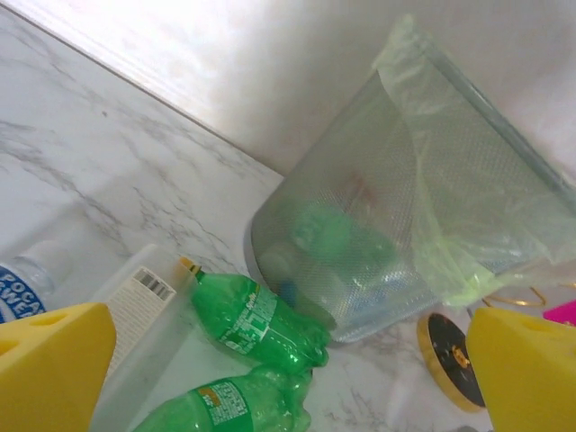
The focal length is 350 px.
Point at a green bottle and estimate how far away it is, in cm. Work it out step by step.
Location: (256, 319)
Edges: (241, 355), (274, 294)
Apparent span = √((274 - 241)² + (355 - 294)²) = 69 px
Actual span ≈ 5.9 cm
Distance from the camera = focal length · actual span / apparent span = 350 · 5.9 / 69 = 29.9 cm
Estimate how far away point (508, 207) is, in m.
0.244
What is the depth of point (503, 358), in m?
0.081
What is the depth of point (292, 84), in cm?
50.0
